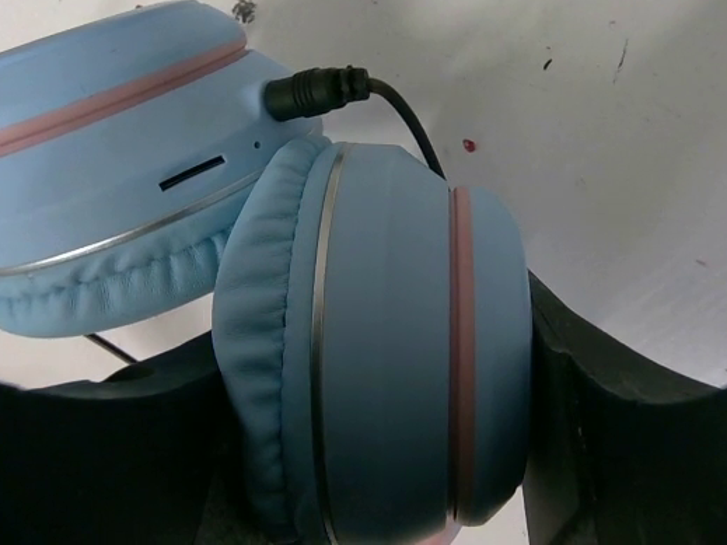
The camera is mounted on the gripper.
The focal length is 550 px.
[request] Tell me which of the black plug located at (311,93) and the headphones sits nearer to the lens.
A. the headphones
B. the black plug
[reply] A
[request] how long is the thing, the black plug located at (311,93)
A. 1.1 cm
B. 0.5 cm
C. 2.3 cm
[reply] C
[request] Please give distance of the headphones located at (370,334) from the black plug located at (311,93).
A. 5.5 cm
B. 8.6 cm
C. 3.5 cm
[reply] A
